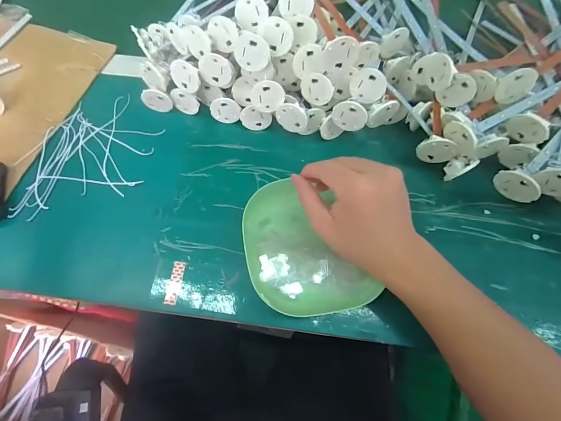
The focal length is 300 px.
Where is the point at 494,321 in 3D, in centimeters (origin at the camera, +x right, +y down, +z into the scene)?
(17.2, 8.9, 26.3)

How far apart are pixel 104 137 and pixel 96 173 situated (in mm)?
52

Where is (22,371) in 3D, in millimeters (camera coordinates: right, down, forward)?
(-789, 491, 893)

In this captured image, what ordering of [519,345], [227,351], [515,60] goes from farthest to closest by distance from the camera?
[227,351]
[515,60]
[519,345]

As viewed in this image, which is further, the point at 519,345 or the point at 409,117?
the point at 409,117

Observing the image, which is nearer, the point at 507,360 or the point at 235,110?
the point at 507,360

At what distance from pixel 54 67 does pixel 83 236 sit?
0.269 meters

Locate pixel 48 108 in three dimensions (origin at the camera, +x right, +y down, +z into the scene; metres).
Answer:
(-0.315, -0.138, 0.383)

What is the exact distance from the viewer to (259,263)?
317 mm

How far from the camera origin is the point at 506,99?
347 mm

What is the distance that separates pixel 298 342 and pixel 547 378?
1.319 ft

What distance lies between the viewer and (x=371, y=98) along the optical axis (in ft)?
1.148

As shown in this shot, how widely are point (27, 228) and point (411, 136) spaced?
474 millimetres

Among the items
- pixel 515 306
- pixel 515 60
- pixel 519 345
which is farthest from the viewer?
pixel 515 60

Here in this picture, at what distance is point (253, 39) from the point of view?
0.304 m

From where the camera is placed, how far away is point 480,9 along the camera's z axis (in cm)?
50.0

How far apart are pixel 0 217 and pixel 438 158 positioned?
1.648 feet

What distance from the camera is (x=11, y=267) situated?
1.036 feet

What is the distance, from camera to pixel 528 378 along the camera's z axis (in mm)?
256

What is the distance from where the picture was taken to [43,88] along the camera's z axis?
1.293 feet

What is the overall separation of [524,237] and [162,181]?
41.6 centimetres

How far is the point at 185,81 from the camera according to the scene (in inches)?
13.37

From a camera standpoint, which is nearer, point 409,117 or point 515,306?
point 515,306
